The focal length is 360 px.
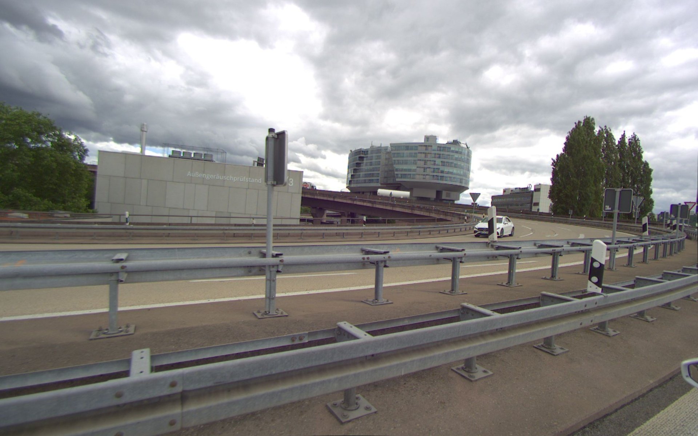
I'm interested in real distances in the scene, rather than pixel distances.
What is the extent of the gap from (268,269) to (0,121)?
5419cm

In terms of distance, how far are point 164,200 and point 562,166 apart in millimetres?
64597

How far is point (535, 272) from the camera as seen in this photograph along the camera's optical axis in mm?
6970

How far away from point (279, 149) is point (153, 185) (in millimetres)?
67291

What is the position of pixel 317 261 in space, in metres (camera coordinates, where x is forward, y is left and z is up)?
(3.79, 0.36, -0.42)

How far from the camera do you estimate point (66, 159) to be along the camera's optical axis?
44.5 meters

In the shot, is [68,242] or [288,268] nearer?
[288,268]

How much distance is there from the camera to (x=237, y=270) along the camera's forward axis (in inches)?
150

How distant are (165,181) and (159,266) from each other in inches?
2622

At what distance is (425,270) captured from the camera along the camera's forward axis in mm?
7453

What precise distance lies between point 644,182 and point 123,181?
94.9 m

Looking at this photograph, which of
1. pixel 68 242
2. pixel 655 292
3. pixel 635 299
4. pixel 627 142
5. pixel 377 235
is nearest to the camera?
pixel 635 299

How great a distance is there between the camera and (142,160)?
6107 cm

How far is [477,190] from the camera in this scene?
39.7 m

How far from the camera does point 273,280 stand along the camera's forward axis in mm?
5977

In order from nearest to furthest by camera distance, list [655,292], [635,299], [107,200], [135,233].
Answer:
[635,299]
[655,292]
[135,233]
[107,200]

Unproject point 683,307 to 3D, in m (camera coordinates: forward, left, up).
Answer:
(6.12, -5.68, -1.43)

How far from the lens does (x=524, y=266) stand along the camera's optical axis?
846 cm

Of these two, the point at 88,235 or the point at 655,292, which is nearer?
the point at 655,292

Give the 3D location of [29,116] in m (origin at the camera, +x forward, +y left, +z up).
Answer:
(41.48, 37.38, 11.55)

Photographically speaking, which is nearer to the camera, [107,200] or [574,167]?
[574,167]

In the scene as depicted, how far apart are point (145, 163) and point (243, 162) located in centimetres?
1622

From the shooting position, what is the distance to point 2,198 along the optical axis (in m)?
40.9
